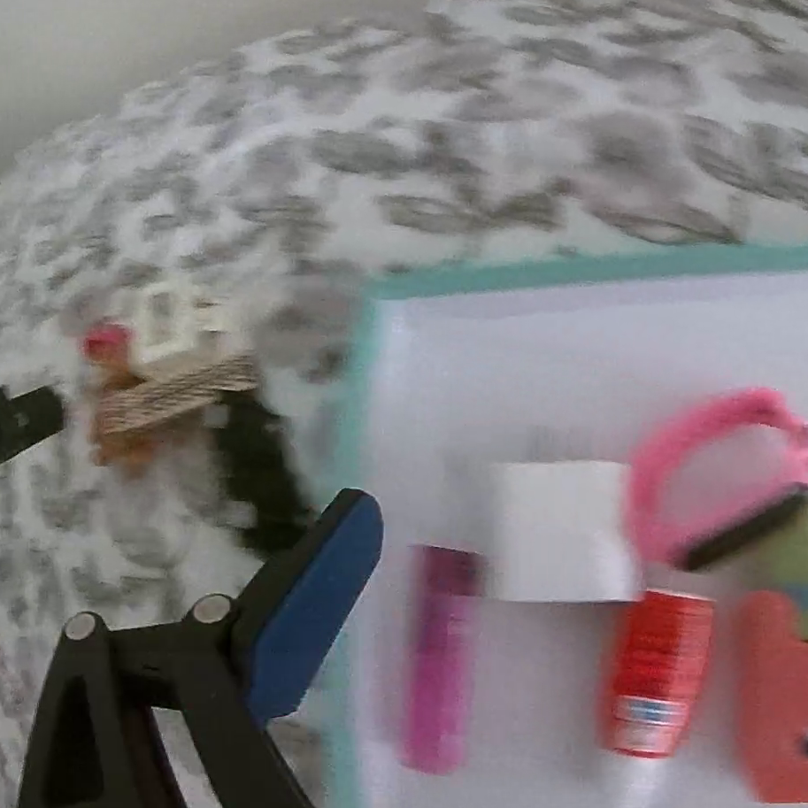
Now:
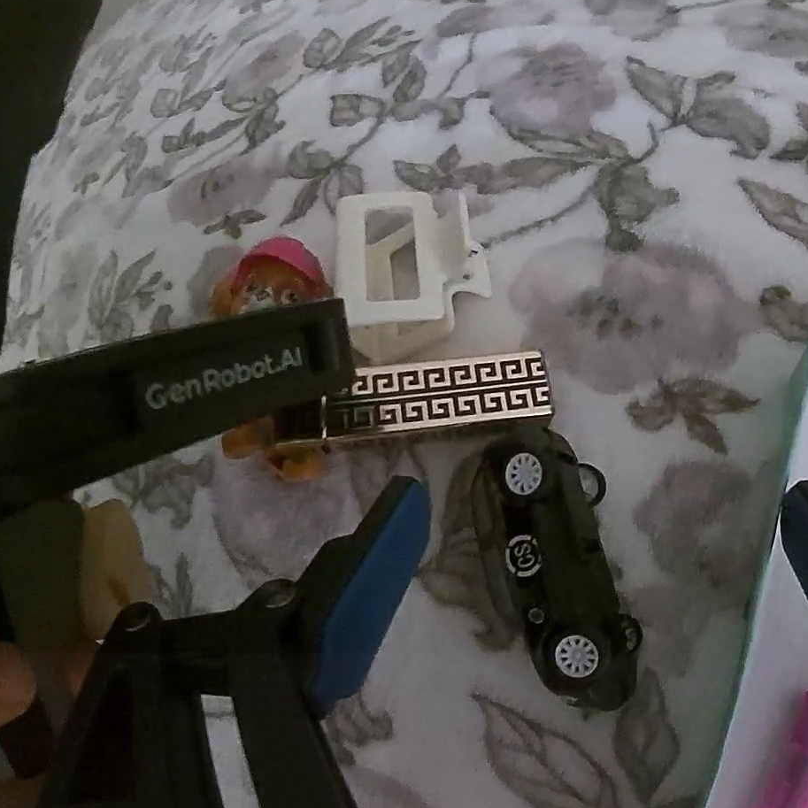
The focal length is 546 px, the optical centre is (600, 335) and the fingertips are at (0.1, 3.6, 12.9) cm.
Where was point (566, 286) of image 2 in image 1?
[267, 307]
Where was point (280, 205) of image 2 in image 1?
[117, 307]
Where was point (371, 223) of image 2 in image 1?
[153, 303]
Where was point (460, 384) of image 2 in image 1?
[183, 386]
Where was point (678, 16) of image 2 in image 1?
[363, 80]
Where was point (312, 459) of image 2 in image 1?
[141, 454]
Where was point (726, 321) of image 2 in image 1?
[358, 300]
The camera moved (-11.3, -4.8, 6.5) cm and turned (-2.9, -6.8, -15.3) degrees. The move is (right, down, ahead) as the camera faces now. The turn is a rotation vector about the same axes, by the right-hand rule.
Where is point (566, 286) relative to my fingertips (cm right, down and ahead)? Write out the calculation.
Same point in image 1: (267, 307)
Lens distortion: too large to triangulate
Depth ≈ 18.1 cm
Right of the camera = (x - centre x) · depth / focal length = (566 - 600) · 18.1 / 546 = -1.1 cm
Down from the camera = (y - centre y) · depth / focal length = (286 - 335) · 18.1 / 546 = -1.6 cm
From the fingertips = (right, down, depth) - fingertips = (-1.1, -1.6, 18.1) - (0.1, 3.6, 12.9) = (-1.2, -5.2, 5.2) cm
Between the fingers? no
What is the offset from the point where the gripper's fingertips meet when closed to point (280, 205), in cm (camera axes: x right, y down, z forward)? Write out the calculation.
Same point in image 1: (117, 307)
Lens distortion: too large to triangulate
Depth ≈ 20.8 cm
Right of the camera ≈ -14.2 cm
Down from the camera ≈ -5.8 cm
From the fingertips = (right, down, depth) - fingertips = (-14.2, -5.8, 20.8) - (0.1, 3.6, 12.9) = (-14.3, -9.4, 7.9) cm
Between the fingers? no
